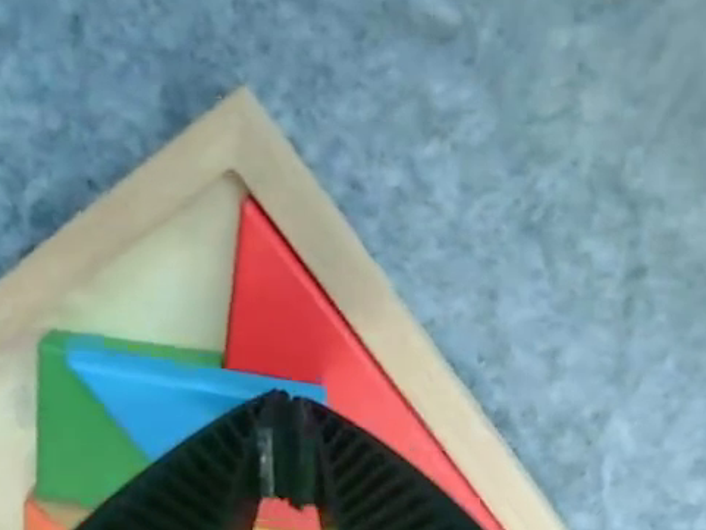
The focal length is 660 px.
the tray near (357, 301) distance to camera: 124 mm
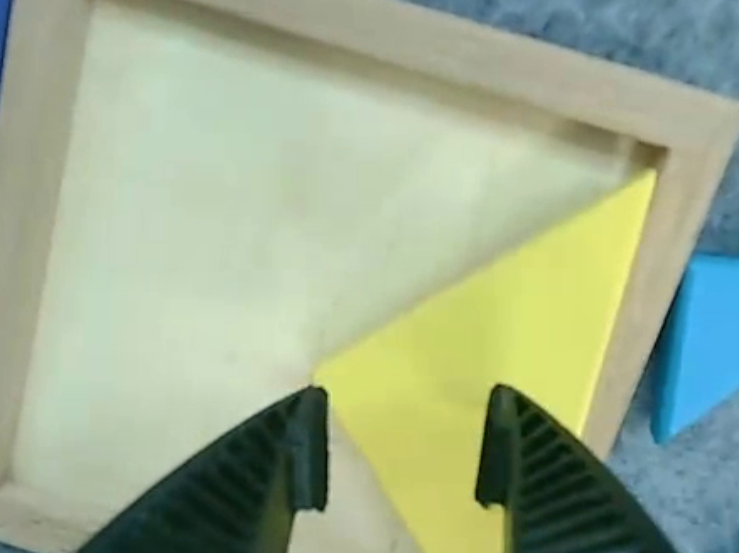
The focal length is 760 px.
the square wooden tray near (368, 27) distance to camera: 128 mm
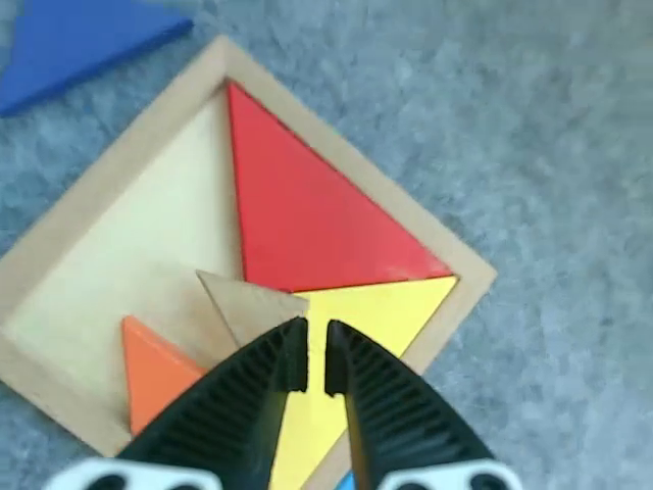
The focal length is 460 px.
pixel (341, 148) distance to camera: 151 mm
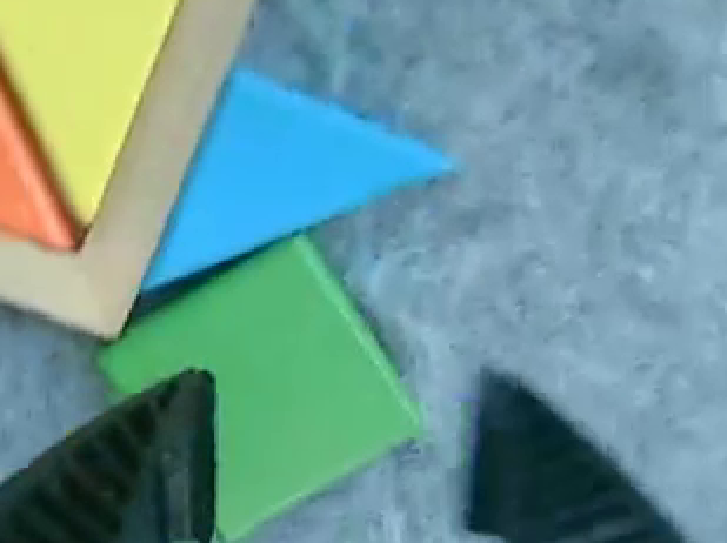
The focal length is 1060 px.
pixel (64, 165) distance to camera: 142 mm
